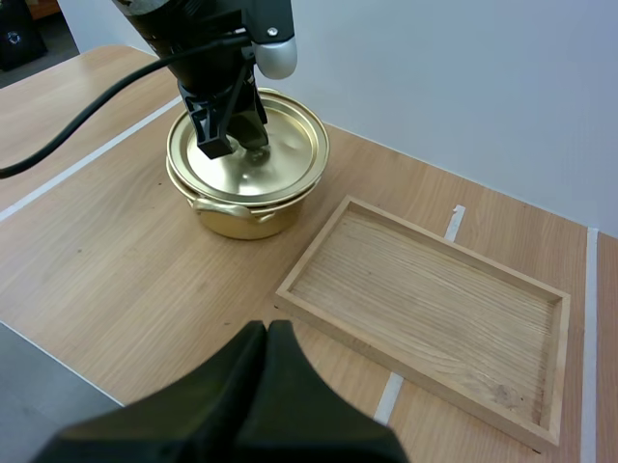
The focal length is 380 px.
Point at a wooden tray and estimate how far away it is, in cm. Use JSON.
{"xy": [425, 288], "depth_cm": 38.9}
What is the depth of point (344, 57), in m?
0.488
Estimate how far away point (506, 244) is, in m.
0.451
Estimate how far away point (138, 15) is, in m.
0.223
